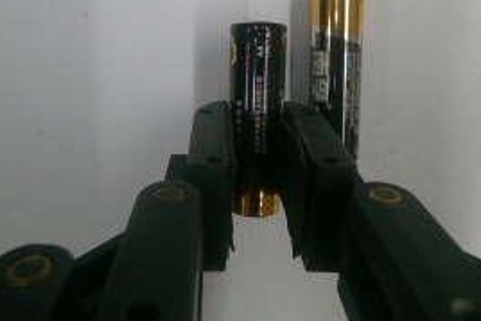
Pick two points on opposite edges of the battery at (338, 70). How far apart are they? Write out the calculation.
Real size ~ 1.3 cm
Edges: (311, 70), (359, 70)
Size in the image = 359 - 311 = 48 px
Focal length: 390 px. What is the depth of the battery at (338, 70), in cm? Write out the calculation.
Depth = focal length * real size / size in the image = 390 * 1.3 / 48 = 10.6 cm
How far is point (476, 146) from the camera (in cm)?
12.6
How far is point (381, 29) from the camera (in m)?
0.116
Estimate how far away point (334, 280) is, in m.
0.132
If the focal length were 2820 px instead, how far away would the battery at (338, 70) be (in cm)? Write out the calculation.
Depth = focal length * real size / size in the image = 2820 * 1.3 / 48 = 76.4 cm
